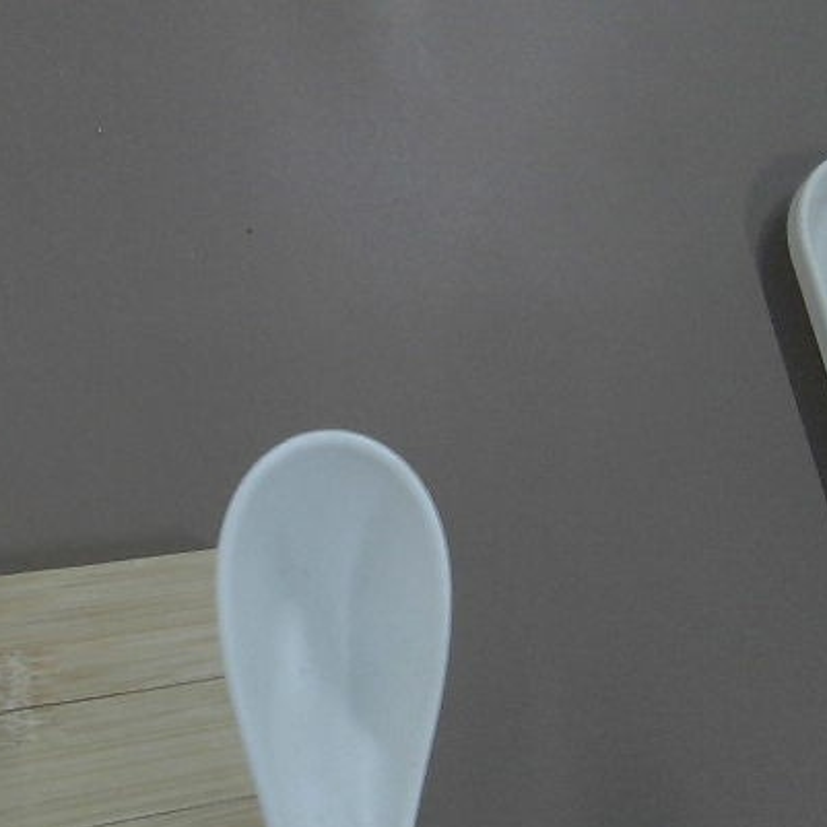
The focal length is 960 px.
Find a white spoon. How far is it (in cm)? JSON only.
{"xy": [331, 537], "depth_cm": 19.0}
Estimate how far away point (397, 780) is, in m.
0.160
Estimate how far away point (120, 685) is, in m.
0.241
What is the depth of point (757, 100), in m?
0.347
